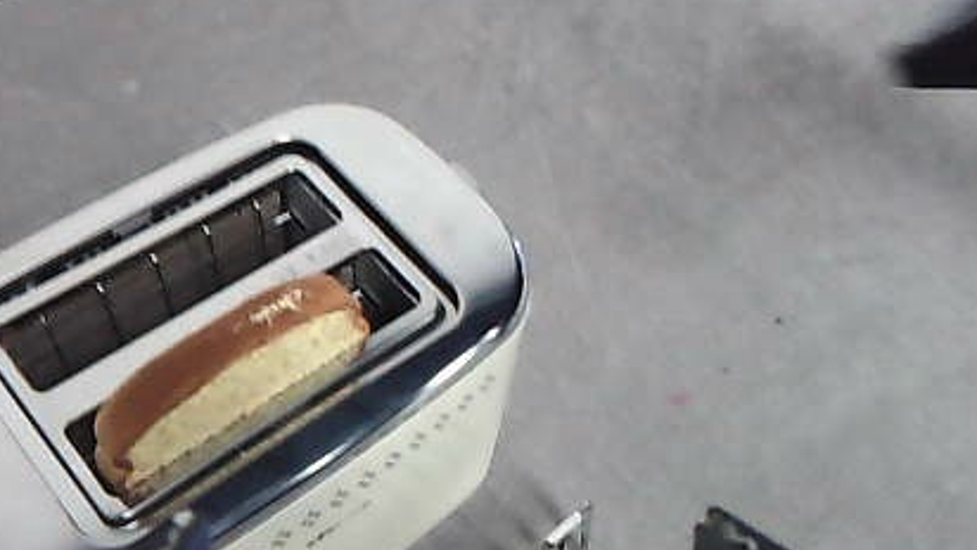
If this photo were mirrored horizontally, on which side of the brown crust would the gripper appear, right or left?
left
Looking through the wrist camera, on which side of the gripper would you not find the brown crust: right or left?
right
